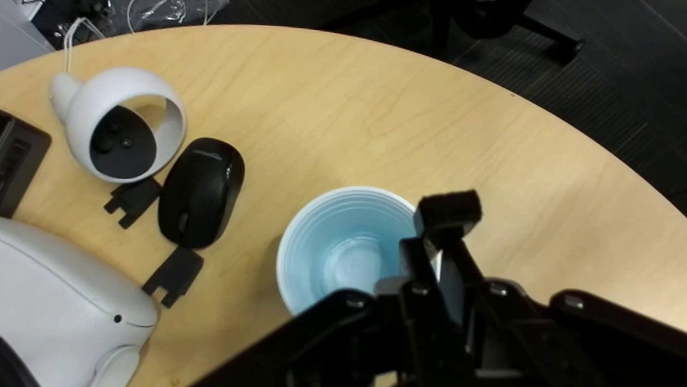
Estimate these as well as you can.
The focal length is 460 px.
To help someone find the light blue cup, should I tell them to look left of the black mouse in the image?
No
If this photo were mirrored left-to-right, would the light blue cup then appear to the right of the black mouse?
No
